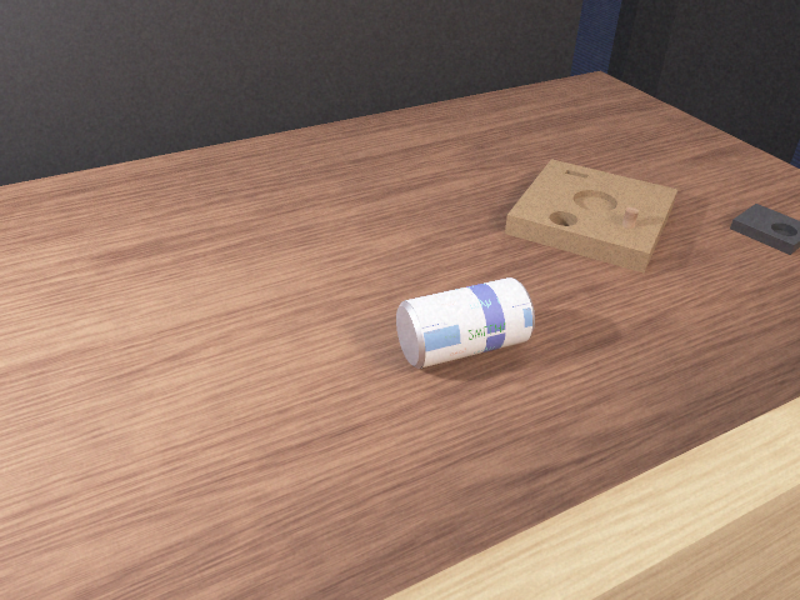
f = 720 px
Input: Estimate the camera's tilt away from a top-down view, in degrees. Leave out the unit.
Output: 52
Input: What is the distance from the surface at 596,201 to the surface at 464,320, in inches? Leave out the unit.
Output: 14
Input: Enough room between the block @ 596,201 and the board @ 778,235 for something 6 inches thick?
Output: no
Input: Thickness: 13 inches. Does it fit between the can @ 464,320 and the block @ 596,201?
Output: no
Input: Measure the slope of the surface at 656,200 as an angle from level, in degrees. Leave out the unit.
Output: 0
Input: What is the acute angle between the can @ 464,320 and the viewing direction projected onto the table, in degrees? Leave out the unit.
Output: 68
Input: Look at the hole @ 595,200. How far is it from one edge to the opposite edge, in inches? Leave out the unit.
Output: 2
